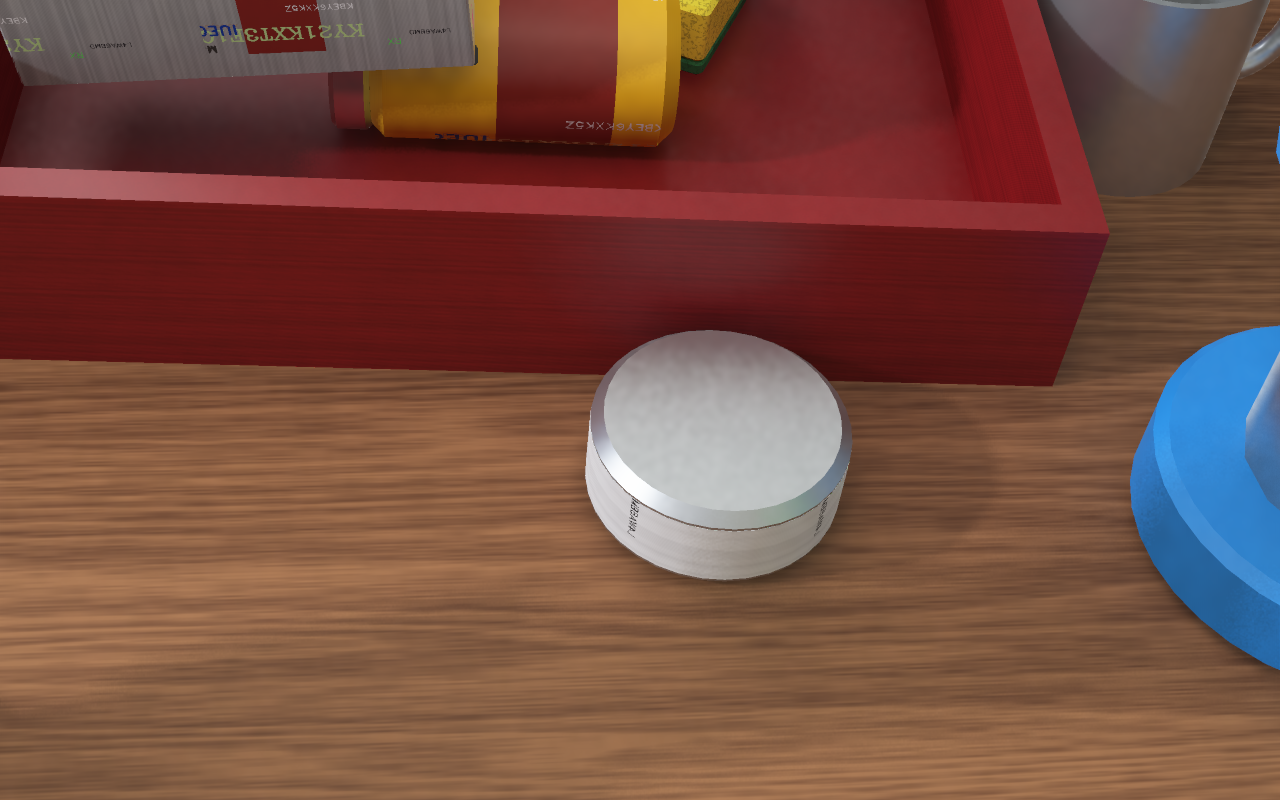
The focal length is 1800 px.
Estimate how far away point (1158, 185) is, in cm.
72.0
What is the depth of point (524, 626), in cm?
55.9
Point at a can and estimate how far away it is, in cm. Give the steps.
Position in the image: (716, 454)
Edge pixels: (589, 430), (843, 481)
Apparent size = √((843 - 589)² + (481 - 430)²) = 259 px
Real size ≈ 8.2 cm
Depth = focal length · real size / apparent size = 1800 · 8.2 / 259 = 57.0 cm
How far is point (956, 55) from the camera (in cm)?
73.9
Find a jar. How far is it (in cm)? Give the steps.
Position in the image: (534, 78)
Edge pixels: (328, 73), (679, 73)
Apparent size = 679 - 328 = 351 px
Real size ≈ 12.9 cm
Depth = focal length · real size / apparent size = 1800 · 12.9 / 351 = 66.2 cm
